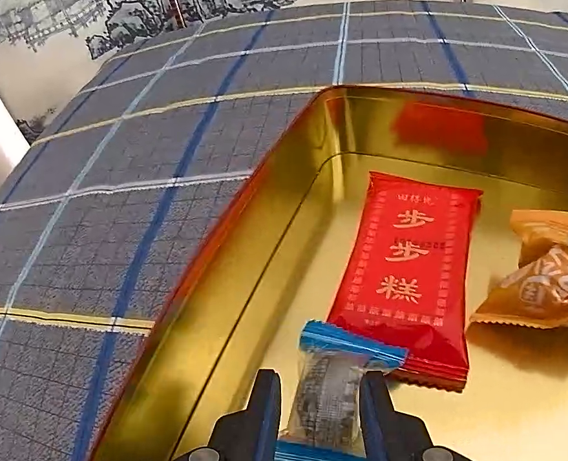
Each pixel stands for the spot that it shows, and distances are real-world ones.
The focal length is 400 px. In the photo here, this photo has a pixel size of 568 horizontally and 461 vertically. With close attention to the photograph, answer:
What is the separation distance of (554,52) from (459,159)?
0.876 ft

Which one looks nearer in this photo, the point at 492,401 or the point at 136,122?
the point at 492,401

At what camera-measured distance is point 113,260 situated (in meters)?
0.222

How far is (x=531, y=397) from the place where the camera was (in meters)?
0.123

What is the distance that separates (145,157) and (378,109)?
181 millimetres

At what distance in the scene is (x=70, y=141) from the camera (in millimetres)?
359

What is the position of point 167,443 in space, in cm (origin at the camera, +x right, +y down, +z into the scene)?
(-4.7, 7.9, 13.2)

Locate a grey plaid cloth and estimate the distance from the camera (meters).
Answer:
[63, 242], 0.247 meters

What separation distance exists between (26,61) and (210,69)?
1.909 feet

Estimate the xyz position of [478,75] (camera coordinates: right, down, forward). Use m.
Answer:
(0.161, -0.139, 0.293)

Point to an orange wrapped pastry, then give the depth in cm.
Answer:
(565, 272), 11.9 cm

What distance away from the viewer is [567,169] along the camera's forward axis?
0.563ft

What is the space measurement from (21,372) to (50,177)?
0.652ft

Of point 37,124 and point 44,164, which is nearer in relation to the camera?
point 44,164

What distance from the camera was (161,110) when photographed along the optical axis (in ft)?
1.139

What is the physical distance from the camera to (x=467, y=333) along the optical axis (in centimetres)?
14.9

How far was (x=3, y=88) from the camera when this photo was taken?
708 millimetres

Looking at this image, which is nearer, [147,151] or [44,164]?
[147,151]

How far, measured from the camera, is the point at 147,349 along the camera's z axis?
0.390ft
